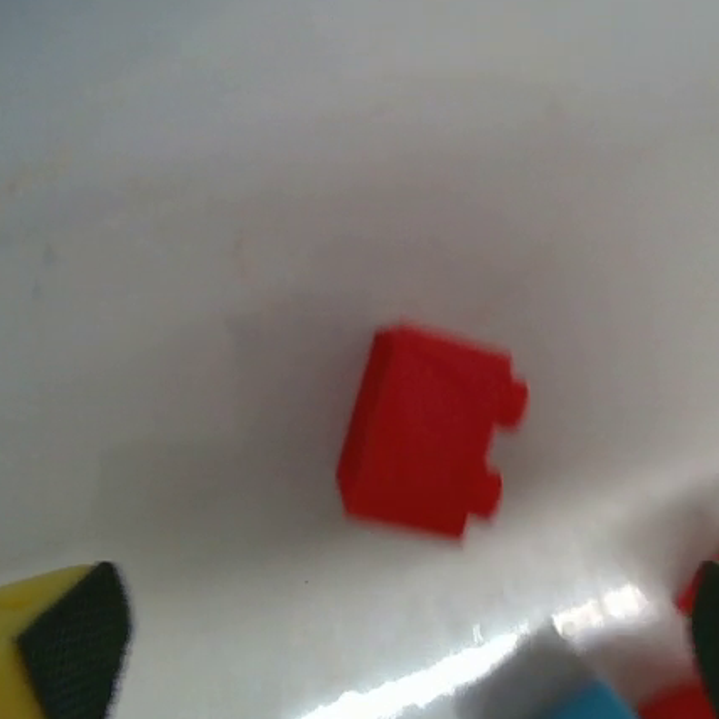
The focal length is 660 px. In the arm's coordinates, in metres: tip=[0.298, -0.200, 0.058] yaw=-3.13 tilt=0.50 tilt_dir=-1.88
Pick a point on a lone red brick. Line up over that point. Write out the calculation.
Lone red brick: at (430, 431)
Where the gripper would land: (372, 527)
Error right in the picture ≈ 0.006 m
Error up in the picture ≈ 0.022 m
Picture right, in the arm's axes = (cos(yaw), sin(yaw)) = (cos(-3.13), sin(-3.13)) = (-1.000, -0.012)
Picture up, in the arm's axes = (-sin(yaw), cos(yaw)) = (0.012, -1.000)
Move = error right × picture right + error up × picture up = 0.006 × (-1.000, -0.012) + 0.022 × (0.012, -1.000) = (-0.006, -0.022) m
Target = tip + move = (0.298, -0.200) + (-0.006, -0.022) = (0.292, -0.222) m
Length of the move = √((-0.006)² + (-0.022)²) = 0.023 m
Lined up already (within 0.02 m)? 0.023 ≥ 0.02, so no
